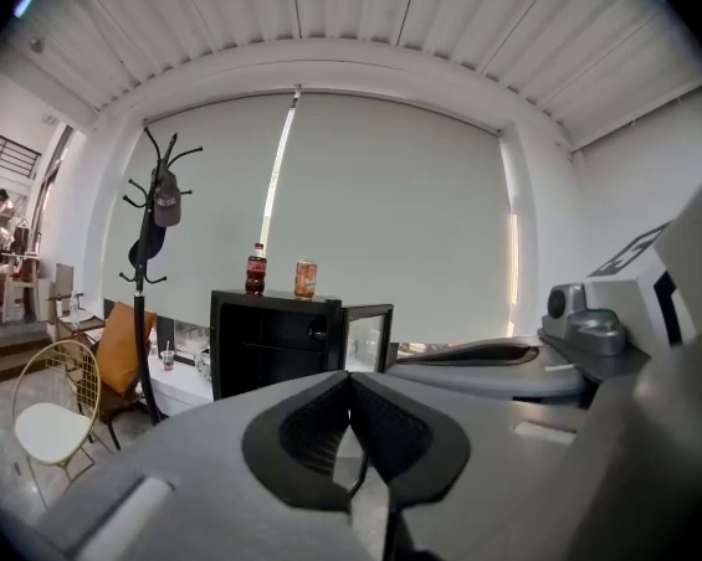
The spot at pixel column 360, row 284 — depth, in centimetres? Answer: 108.7 centimetres
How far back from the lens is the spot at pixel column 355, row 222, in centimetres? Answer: 109.1 centimetres
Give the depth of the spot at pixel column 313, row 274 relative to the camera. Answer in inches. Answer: 22.5 inches
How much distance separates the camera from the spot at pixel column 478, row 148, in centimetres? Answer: 118.8 centimetres
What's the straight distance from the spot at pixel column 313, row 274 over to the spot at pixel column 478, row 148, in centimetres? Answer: 171.0 centimetres
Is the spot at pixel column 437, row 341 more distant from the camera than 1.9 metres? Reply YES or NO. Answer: NO
